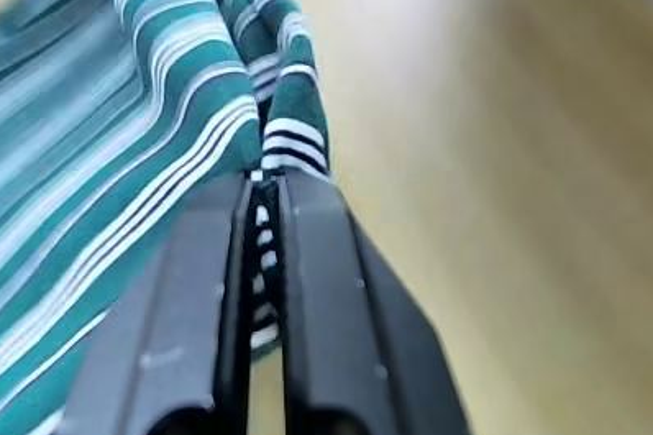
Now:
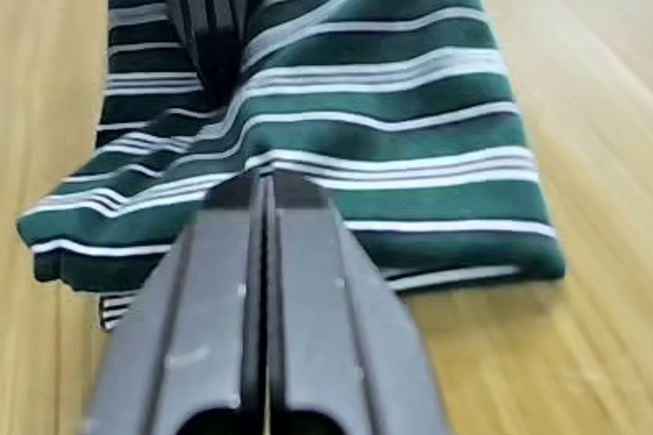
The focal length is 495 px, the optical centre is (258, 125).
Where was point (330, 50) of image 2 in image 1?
moved
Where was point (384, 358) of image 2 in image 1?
on the gripper
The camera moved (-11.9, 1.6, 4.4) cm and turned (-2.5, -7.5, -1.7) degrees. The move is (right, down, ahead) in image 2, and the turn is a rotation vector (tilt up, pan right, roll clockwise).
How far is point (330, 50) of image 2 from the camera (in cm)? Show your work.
Match in image 1: it moved, so can't triangulate
Depth ~ 17.1 cm
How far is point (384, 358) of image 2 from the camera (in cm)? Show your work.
Match in image 1: it moves with the camera, so can't triangulate
Depth ~ 5.3 cm
